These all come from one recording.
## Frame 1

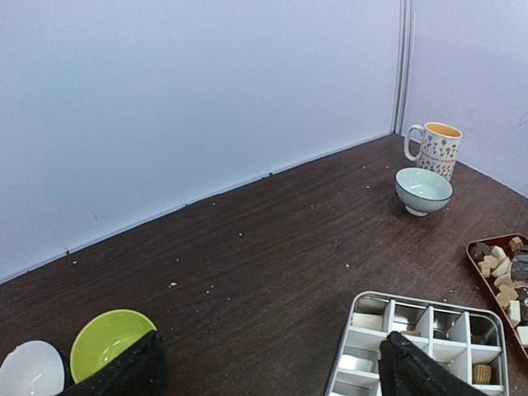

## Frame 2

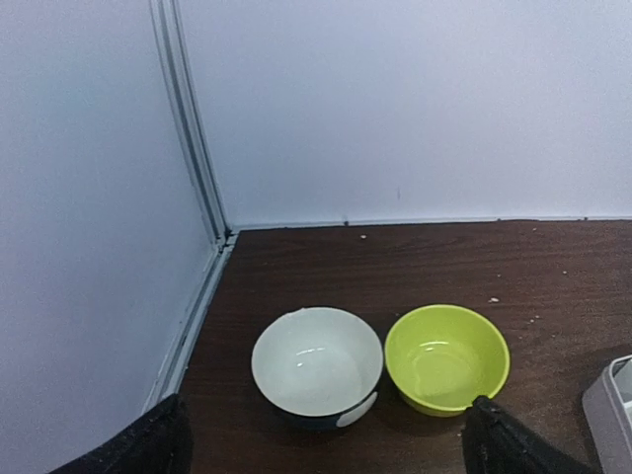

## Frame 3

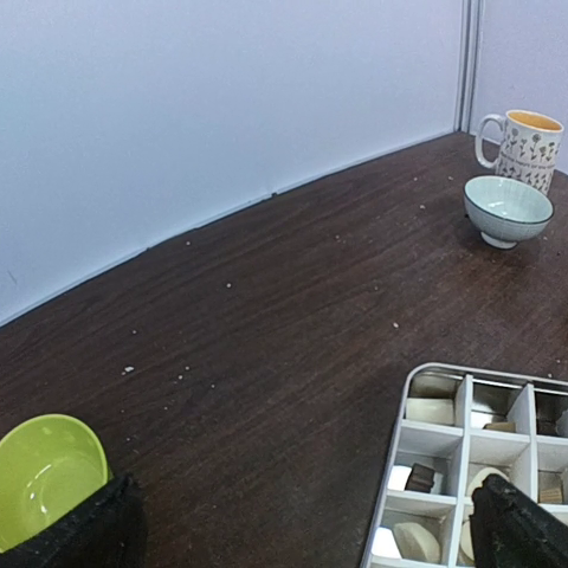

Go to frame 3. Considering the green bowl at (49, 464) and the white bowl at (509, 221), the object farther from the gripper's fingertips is the white bowl.
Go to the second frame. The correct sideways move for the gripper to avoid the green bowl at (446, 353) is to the left.
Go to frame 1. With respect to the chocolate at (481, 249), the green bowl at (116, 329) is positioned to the left in the frame.
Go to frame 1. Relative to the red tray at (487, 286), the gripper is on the left.
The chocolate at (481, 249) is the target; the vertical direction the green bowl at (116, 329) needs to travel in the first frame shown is up.
